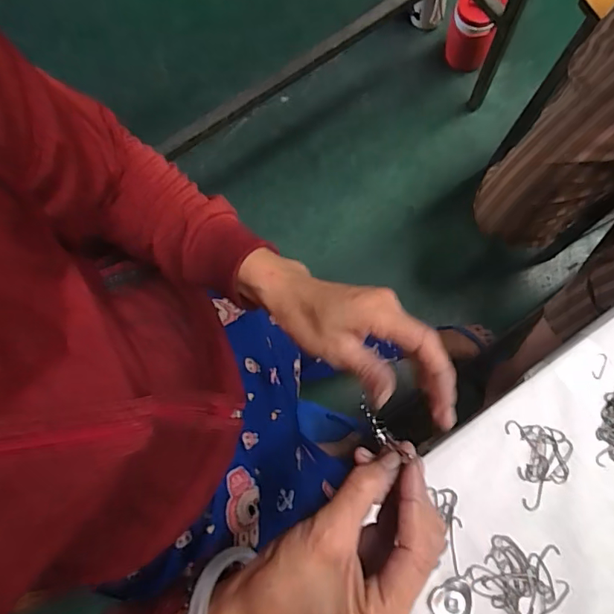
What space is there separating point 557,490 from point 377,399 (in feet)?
0.79

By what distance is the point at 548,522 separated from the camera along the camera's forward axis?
401 mm

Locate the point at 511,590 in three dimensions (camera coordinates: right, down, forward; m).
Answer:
(0.174, 0.236, 0.396)

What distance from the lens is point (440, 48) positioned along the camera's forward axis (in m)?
1.36

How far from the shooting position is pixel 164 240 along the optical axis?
380mm

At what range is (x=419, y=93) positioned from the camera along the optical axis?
1355mm

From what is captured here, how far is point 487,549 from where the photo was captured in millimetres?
407

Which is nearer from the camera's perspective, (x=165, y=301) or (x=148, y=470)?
(x=148, y=470)

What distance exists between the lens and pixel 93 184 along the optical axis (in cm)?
34.5

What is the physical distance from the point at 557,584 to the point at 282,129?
4.103 feet

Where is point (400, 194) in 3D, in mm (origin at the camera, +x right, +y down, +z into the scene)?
(265, -316, 1289)

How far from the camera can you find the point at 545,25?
4.126 feet

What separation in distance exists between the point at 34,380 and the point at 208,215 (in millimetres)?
161

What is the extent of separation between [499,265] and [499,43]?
55.3 centimetres

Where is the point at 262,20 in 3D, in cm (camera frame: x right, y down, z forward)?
(-12.3, -85.8, 141.4)

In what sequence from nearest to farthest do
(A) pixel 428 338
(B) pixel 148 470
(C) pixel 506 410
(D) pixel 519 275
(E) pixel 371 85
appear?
(A) pixel 428 338 → (B) pixel 148 470 → (C) pixel 506 410 → (D) pixel 519 275 → (E) pixel 371 85

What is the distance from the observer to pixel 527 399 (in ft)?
1.38

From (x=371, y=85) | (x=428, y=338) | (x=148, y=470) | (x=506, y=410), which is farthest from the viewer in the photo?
(x=371, y=85)

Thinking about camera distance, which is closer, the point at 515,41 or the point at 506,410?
the point at 506,410

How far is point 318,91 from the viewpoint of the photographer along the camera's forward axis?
136.0 cm

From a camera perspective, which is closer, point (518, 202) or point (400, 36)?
point (518, 202)

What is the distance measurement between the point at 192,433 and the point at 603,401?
0.36 metres

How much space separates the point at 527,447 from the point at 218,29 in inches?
56.53
